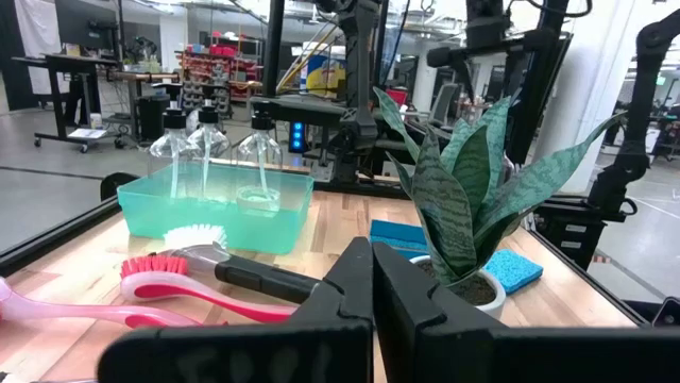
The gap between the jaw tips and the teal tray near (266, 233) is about thirty-eight centimetres.
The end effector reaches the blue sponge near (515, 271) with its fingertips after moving twenty-three centimetres right, twenty-one centimetres down and thirty-two centimetres forward.
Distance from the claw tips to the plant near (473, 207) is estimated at twenty-two centimetres.
